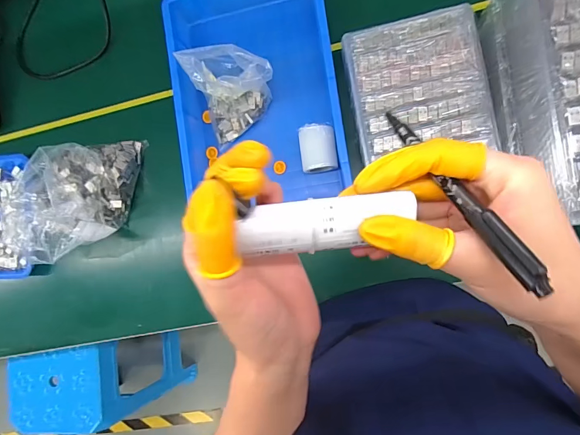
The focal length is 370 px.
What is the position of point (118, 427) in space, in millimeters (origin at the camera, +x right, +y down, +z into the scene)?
(-678, 828, 1453)

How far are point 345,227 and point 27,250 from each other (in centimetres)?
63.7

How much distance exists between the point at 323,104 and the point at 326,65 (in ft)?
0.205

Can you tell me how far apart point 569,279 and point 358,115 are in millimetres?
374

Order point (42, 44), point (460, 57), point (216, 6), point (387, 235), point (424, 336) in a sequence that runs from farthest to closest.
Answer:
1. point (42, 44)
2. point (216, 6)
3. point (460, 57)
4. point (424, 336)
5. point (387, 235)

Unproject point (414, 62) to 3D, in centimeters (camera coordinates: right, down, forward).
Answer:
(16.2, -20.2, 47.8)

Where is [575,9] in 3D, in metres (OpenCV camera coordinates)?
(0.289, -0.211, 0.373)

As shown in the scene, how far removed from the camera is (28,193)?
1.940ft

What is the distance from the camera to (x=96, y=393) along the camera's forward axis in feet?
3.160

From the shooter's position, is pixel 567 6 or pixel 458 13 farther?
pixel 458 13

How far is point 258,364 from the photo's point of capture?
19.9 cm

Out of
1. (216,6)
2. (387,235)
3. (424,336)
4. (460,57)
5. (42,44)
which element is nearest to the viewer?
(387,235)

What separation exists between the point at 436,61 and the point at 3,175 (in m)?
0.745

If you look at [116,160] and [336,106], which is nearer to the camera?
[336,106]

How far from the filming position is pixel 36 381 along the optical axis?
39.06 inches

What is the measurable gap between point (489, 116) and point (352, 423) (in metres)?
0.399

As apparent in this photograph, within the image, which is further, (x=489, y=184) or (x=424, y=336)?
(x=424, y=336)

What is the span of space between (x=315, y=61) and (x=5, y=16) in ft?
1.895

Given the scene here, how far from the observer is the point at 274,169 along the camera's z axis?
1.910 ft

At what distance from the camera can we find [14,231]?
24.06 inches

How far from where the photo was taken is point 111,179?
592mm

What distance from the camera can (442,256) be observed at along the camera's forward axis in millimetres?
174

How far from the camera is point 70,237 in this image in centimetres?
58.3
